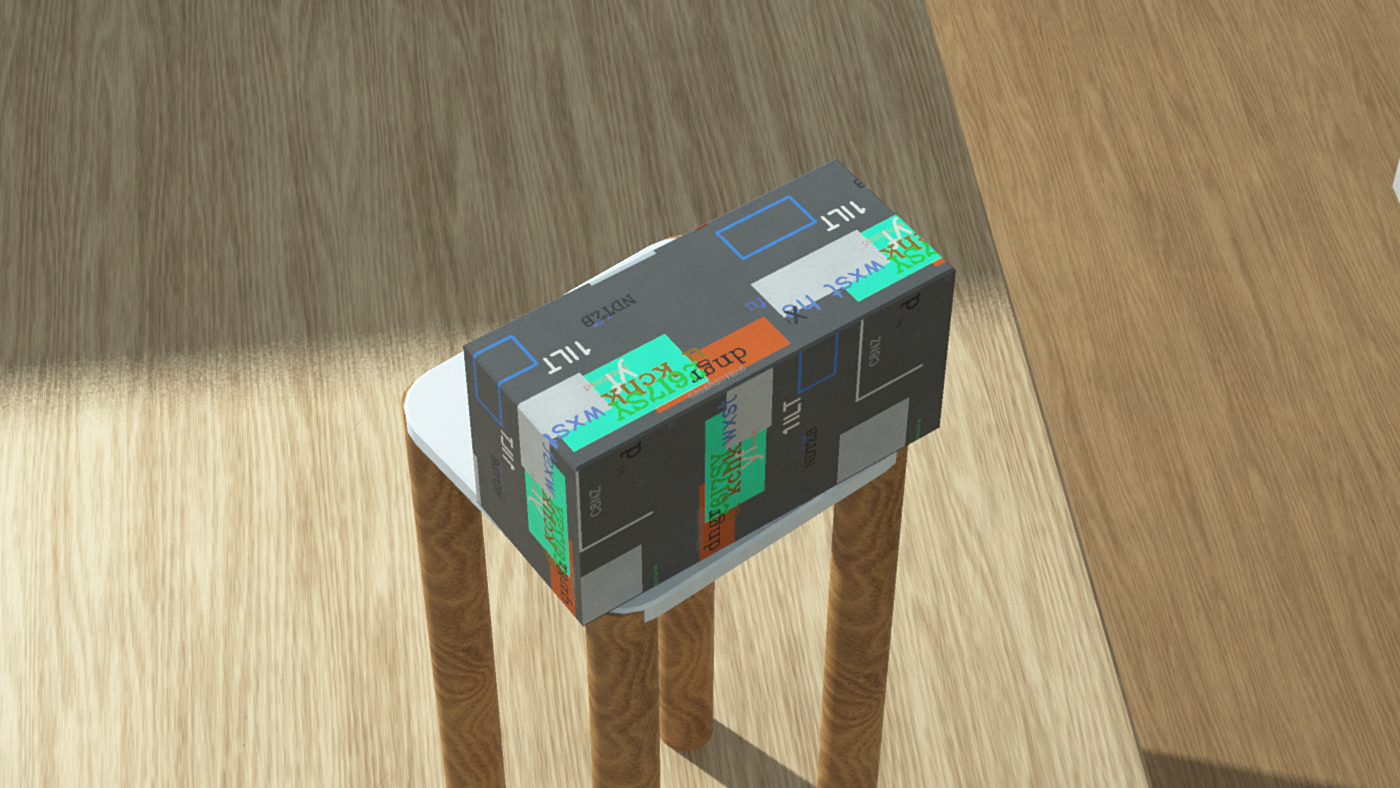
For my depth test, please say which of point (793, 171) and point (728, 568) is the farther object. point (793, 171)
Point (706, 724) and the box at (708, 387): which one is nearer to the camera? the box at (708, 387)
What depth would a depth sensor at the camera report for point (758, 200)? about 78 cm
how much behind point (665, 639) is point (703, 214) about 24 cm
